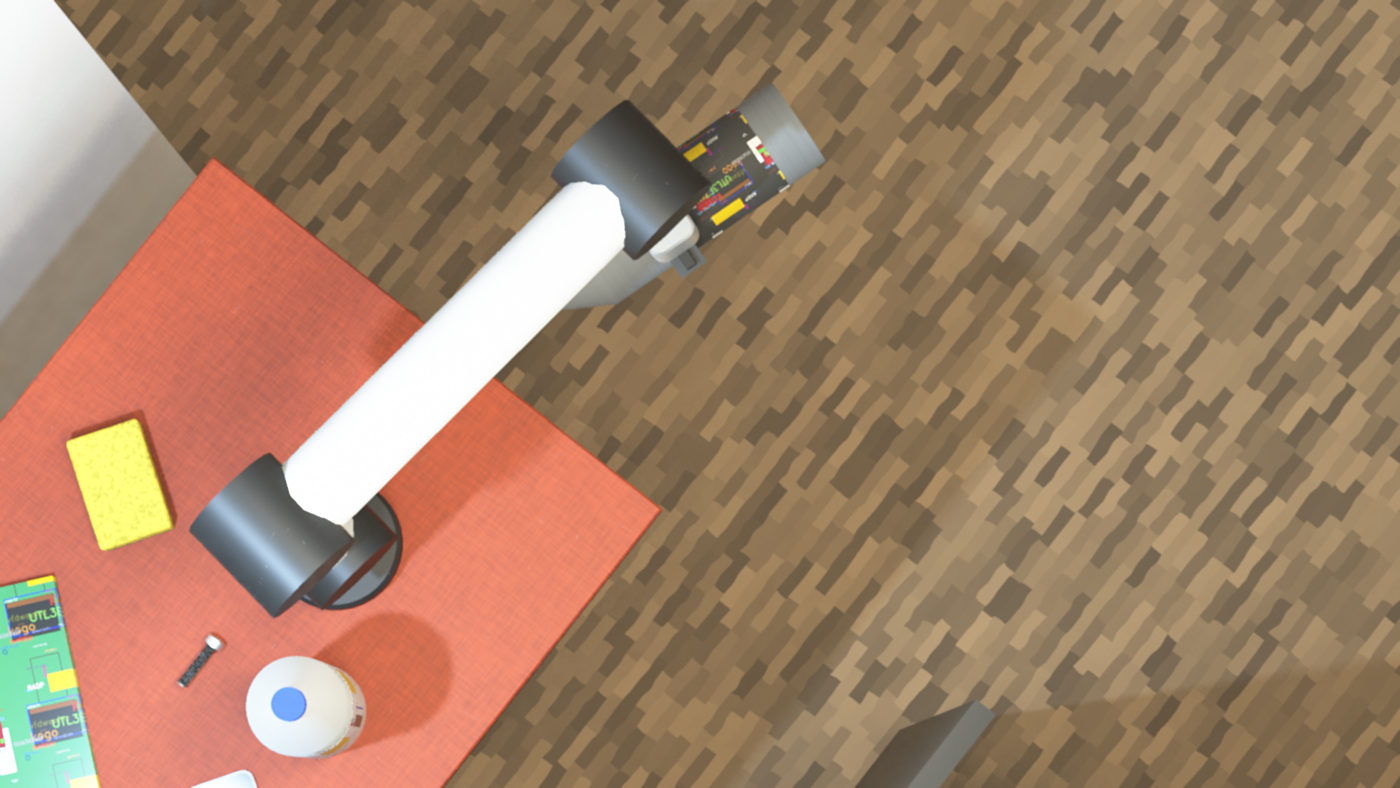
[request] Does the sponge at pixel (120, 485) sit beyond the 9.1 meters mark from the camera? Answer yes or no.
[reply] No
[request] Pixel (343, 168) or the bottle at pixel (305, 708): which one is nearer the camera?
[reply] The bottle at pixel (305, 708)
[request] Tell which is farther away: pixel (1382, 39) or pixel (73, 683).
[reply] Pixel (1382, 39)
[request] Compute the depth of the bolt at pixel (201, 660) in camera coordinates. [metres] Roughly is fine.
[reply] 4.2 meters
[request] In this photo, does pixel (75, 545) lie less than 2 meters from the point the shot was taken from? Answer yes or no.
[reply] No
